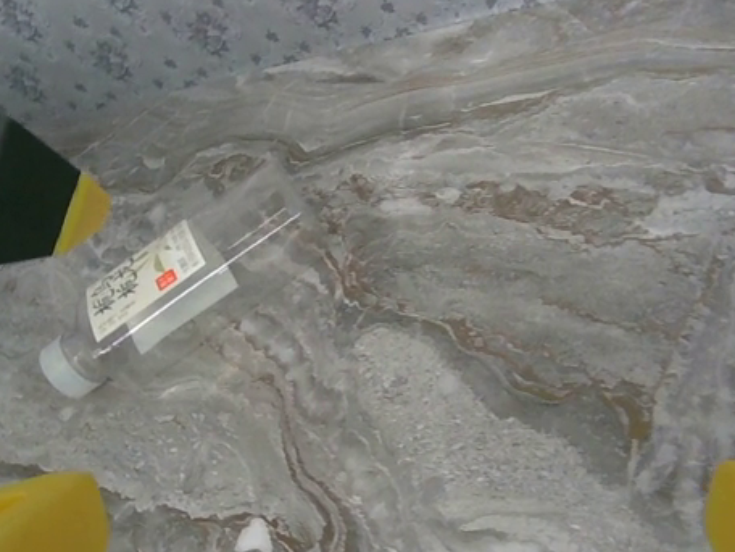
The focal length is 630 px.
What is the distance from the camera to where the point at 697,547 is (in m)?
0.253

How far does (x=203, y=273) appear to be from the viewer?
0.383 m

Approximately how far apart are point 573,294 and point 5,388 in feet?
1.315

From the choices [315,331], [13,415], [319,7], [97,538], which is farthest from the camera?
[319,7]

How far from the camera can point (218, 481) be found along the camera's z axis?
35.6cm

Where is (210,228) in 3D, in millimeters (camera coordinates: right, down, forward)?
(-119, -36, 484)

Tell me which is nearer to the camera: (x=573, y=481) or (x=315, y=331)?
(x=573, y=481)

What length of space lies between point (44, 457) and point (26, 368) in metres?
0.084

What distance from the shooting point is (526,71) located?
45.5cm

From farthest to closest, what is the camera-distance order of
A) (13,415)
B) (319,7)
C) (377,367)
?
(319,7) > (13,415) > (377,367)

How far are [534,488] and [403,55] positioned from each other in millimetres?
368

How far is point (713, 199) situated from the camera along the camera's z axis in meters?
0.339

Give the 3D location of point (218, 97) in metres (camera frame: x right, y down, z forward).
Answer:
(-0.139, -0.167, 0.590)

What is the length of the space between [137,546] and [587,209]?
317mm

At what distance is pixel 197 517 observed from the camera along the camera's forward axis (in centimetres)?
34.8

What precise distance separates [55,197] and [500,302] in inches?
8.93

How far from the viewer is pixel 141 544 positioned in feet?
1.154

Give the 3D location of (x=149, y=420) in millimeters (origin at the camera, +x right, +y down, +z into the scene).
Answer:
(-135, 90, 400)

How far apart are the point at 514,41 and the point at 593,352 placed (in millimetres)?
275

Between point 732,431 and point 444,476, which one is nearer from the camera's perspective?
point 732,431

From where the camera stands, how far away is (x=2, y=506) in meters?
0.082

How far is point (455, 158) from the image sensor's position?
43.1cm

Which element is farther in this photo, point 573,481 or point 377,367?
point 377,367
